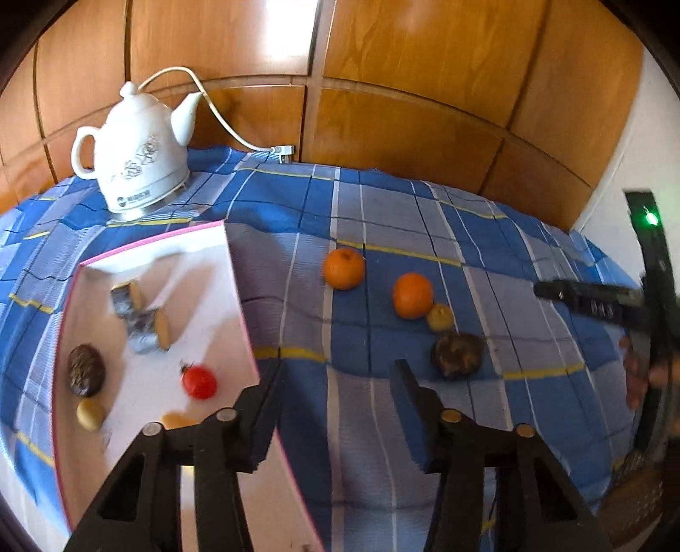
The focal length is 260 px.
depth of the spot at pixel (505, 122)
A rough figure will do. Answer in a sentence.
Measured from the camera, the spot at pixel (505, 122) is 14 inches away.
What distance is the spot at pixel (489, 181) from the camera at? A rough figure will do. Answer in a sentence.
Relative to the camera, the spot at pixel (489, 181) sits at a depth of 18 inches.
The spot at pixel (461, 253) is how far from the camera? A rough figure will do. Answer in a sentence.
The spot at pixel (461, 253) appears at a camera distance of 13 inches.
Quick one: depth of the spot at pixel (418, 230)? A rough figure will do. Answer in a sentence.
The spot at pixel (418, 230) is at a depth of 14 inches.
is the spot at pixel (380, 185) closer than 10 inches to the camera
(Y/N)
N
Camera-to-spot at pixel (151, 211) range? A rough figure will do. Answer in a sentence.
The spot at pixel (151, 211) has a depth from the camera of 11 inches.
